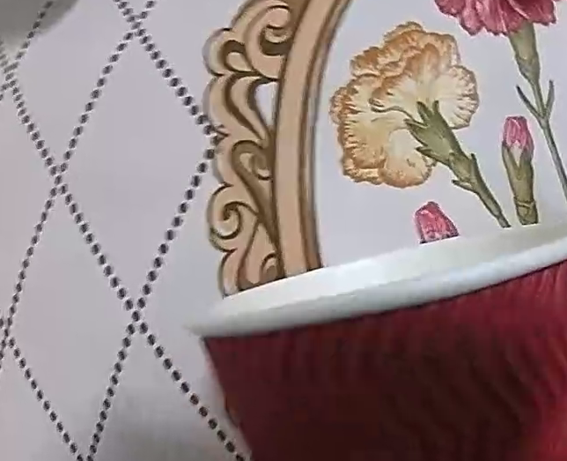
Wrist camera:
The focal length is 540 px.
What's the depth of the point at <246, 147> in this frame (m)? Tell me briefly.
The point at <246, 147> sits about 0.174 m away.
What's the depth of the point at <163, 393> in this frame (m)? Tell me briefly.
The point at <163, 393> sits about 0.174 m away.
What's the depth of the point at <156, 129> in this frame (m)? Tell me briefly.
The point at <156, 129> sits about 0.185 m away.
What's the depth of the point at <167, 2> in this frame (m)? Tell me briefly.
The point at <167, 2> sits about 0.191 m away.
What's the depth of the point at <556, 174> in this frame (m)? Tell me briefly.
The point at <556, 174> sits about 0.146 m away.
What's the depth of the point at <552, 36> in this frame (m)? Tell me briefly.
The point at <552, 36> sits about 0.150 m away.
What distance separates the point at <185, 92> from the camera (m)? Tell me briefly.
Roughly 0.183 m from the viewpoint.
